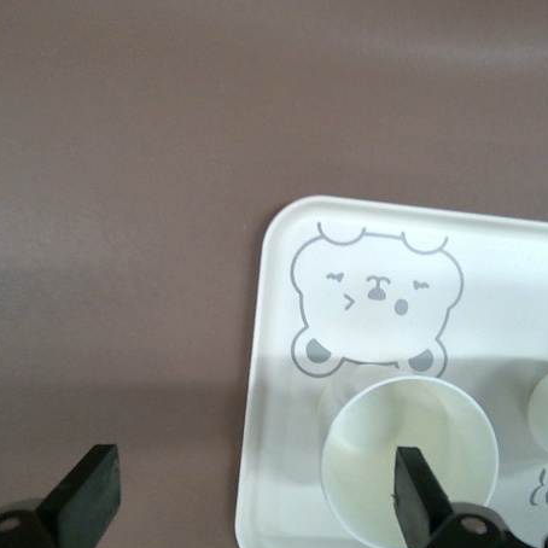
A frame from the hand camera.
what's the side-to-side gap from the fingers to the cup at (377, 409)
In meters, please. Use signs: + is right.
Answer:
0.064
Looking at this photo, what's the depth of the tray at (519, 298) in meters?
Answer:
0.282
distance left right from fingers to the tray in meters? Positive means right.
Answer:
0.151
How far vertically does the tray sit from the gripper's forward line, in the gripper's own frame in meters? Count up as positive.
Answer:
0.049
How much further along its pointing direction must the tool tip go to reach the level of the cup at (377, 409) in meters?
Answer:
0.111
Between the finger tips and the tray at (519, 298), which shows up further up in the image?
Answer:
the tray at (519, 298)
